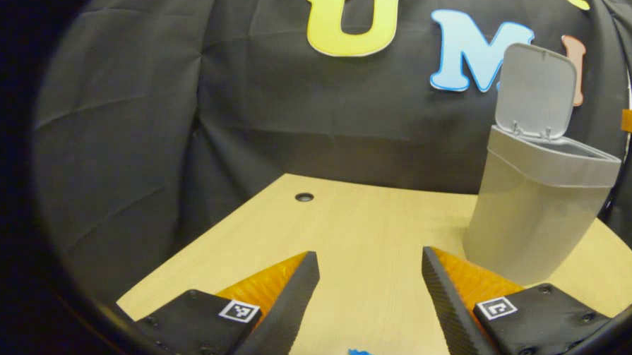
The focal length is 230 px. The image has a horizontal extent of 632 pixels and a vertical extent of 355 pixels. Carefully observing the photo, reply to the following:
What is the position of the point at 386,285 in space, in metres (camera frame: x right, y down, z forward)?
(0.116, 0.230, 0.359)

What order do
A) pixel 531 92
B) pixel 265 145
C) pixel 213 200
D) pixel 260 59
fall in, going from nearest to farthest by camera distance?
pixel 531 92 → pixel 260 59 → pixel 265 145 → pixel 213 200

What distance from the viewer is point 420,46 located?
0.534 m

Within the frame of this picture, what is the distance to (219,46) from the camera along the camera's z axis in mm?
777

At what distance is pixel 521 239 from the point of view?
0.709ft

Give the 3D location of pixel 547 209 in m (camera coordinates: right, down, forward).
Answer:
(0.304, 0.065, 0.182)

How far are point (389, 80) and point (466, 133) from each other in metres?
0.322

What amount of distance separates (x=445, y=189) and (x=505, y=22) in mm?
731

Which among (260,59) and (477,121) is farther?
(260,59)

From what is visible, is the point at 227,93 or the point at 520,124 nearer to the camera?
the point at 520,124

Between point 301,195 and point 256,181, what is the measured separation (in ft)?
1.137

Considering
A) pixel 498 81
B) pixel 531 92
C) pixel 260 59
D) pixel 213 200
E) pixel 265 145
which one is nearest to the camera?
pixel 531 92

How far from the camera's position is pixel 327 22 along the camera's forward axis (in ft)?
1.959

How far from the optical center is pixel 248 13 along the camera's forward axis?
26.49 inches

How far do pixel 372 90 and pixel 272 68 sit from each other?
15.14 inches

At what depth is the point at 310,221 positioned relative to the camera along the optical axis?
1.905 feet

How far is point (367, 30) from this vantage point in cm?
56.9

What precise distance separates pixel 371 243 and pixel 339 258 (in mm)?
89

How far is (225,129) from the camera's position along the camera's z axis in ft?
3.063

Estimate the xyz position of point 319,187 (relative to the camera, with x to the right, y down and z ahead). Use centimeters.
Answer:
(1.1, 3.9, 77.6)

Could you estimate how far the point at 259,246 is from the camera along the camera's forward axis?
48.1 cm

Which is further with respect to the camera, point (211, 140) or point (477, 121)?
point (211, 140)

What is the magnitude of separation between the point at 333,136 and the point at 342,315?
626 mm
